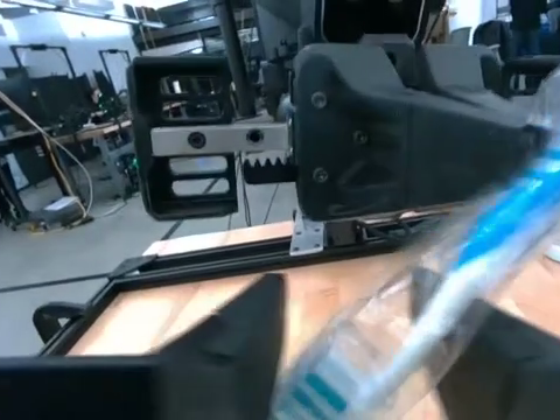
depth check: the spot at (x=455, y=121) beyond the spot at (x=53, y=133)?
a. No b. Yes
a
depth check: the spot at (x=527, y=133) beyond the spot at (x=404, y=152)?
a. No b. Yes
a
depth check: the spot at (x=7, y=320) beyond the spot at (x=203, y=246)?
a. Yes b. No
a
What's the camera depth reading for the spot at (x=328, y=92)?
a. 119 mm b. 182 mm c. 78 mm
a
What's the spatial distance between the spot at (x=203, y=246) and the spot at (x=328, y=92)?
a. 1053 mm b. 1922 mm c. 577 mm d. 3506 mm
c
